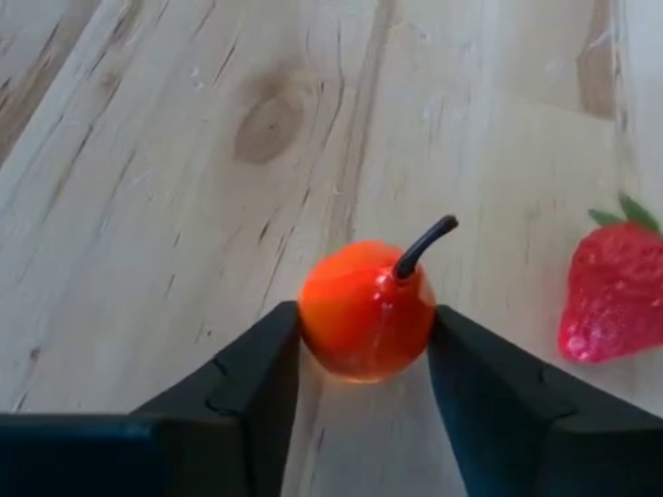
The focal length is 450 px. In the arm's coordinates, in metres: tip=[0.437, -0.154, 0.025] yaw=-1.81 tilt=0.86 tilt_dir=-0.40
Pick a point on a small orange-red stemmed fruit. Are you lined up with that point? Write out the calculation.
Small orange-red stemmed fruit: pixel (365, 307)
Spot straight below the gripper: (361, 330)
Error right in the image ~ -0.005 m
Error up in the image ~ -0.002 m
Image right, in the arm's axes = (cos(yaw), sin(yaw)) = (cos(-1.81), sin(-1.81)) = (-0.237, -0.972)
Image up, in the arm's axes = (-sin(yaw), cos(yaw)) = (0.972, -0.237)
Move = error right * image right + error up * image up = -0.005 * (-0.237, -0.972) + (-0.002) * (0.972, -0.237) = (-0.001, 0.005) m
New position = tip + move = (0.437, -0.154) + (-0.001, 0.005) = (0.436, -0.149) m
Length of the move = sqrt((-0.001)**2 + 0.005**2) = 0.005 m
Lined up (within 0.02 m)? 0.005 < 0.02, so yes
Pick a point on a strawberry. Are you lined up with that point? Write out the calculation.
Strawberry: pixel (638, 291)
Spot straight below the gripper: (361, 330)
Error right in the image ~ 0.058 m
Error up in the image ~ 0.004 m
Image right, in the arm's axes = (cos(yaw), sin(yaw)) = (cos(-1.81), sin(-1.81)) = (-0.237, -0.972)
Image up, in the arm's axes = (-sin(yaw), cos(yaw)) = (0.972, -0.237)
Move = error right * image right + error up * image up = 0.058 * (-0.237, -0.972) + 0.004 * (0.972, -0.237) = (-0.010, -0.057) m
New position = tip + move = (0.437, -0.154) + (-0.010, -0.057) = (0.427, -0.211) m
Length of the move = sqrt((-0.010)**2 + (-0.057)**2) = 0.058 m
Lined up (within 0.02 m)? 0.058 >= 0.02, so no
